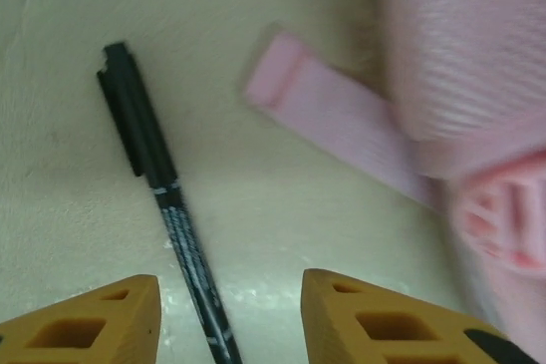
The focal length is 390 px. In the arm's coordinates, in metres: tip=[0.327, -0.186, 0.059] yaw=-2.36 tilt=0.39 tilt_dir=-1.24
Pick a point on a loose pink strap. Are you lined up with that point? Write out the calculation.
Loose pink strap: pixel (338, 114)
Where the gripper would land: (210, 234)
Error right in the image: about 0.046 m
Error up in the image: about 0.042 m
Image right, in the arm's axes = (cos(yaw), sin(yaw)) = (cos(-2.36), sin(-2.36)) = (-0.710, -0.704)
Image up, in the arm's axes = (-sin(yaw), cos(yaw)) = (0.704, -0.710)
Move = error right * image right + error up * image up = 0.046 * (-0.710, -0.704) + 0.042 * (0.704, -0.710) = (-0.003, -0.062) m
Goal = tip + move = (0.327, -0.186) + (-0.003, -0.062) = (0.324, -0.248) m
Distance to move = sqrt((-0.003)^2 + (-0.062)^2) = 0.062 m
Lined up (within 0.02 m)? 0.062 >= 0.02, so no
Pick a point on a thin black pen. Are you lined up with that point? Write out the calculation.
Thin black pen: pixel (148, 139)
Where the gripper would land: (210, 234)
Error right in the image: about -0.019 m
Error up in the image: about 0.035 m
Image right, in the arm's axes = (cos(yaw), sin(yaw)) = (cos(-2.36), sin(-2.36)) = (-0.710, -0.704)
Image up, in the arm's axes = (-sin(yaw), cos(yaw)) = (0.704, -0.710)
Move = error right * image right + error up * image up = -0.019 * (-0.710, -0.704) + 0.035 * (0.704, -0.710) = (0.038, -0.011) m
Goal = tip + move = (0.327, -0.186) + (0.038, -0.011) = (0.365, -0.197) m
Distance to move = sqrt(0.038^2 + (-0.011)^2) = 0.040 m
Lined up (within 0.02 m)? 0.040 >= 0.02, so no
